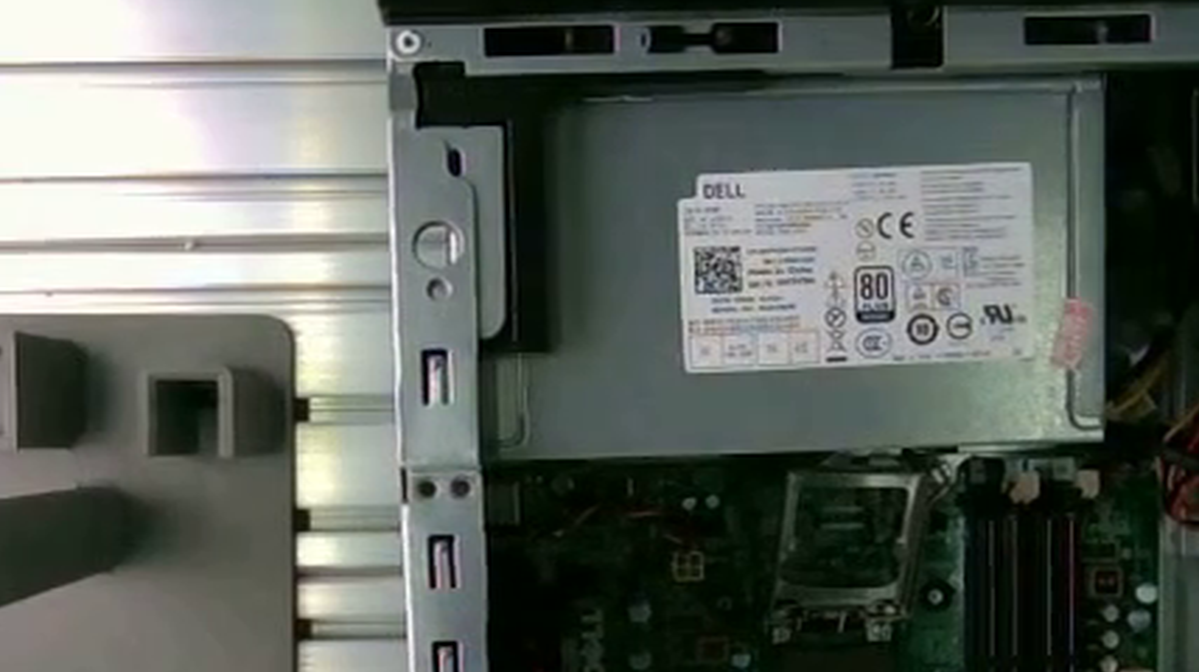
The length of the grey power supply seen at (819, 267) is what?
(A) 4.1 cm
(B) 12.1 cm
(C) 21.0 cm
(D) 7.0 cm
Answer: B
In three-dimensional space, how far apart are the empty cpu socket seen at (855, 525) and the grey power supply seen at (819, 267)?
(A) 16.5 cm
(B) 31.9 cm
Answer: A
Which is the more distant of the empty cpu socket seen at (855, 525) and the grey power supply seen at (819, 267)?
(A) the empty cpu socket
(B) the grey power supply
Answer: A
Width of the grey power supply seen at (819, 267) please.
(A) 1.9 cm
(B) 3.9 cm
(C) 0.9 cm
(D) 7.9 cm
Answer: D
